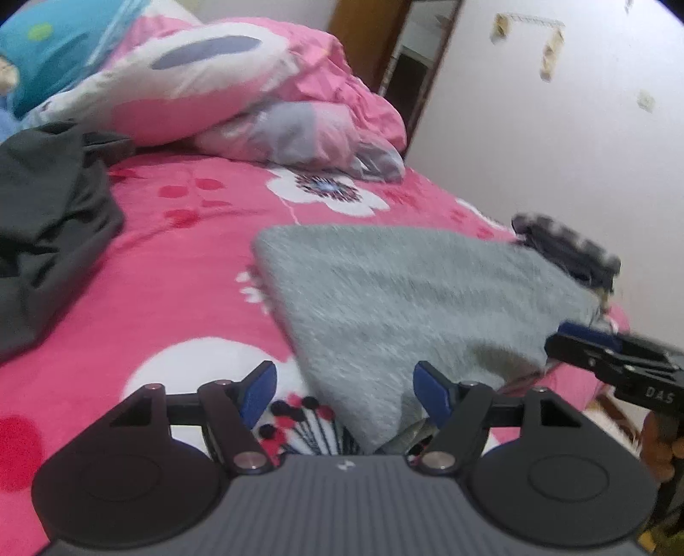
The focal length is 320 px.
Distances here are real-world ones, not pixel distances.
Distance of the point at (497, 100) relative to the point at (501, 205)? -> 60.4 cm
The point at (575, 208) or the point at (251, 334), farther from camera? -> the point at (575, 208)
Which one is less deep in the scene, the point at (501, 205) or the point at (330, 157)? -> the point at (330, 157)
I'm wondering how far the point at (330, 157) is from the point at (575, 208). -> 120.5 cm
How much more depth does the point at (596, 216) have than the point at (427, 194)? -> 23.4 cm
Measure the point at (251, 334) to the point at (427, 194), straight line. -> 74.1 cm
please estimate depth for the point at (497, 100) -> 135.7 cm
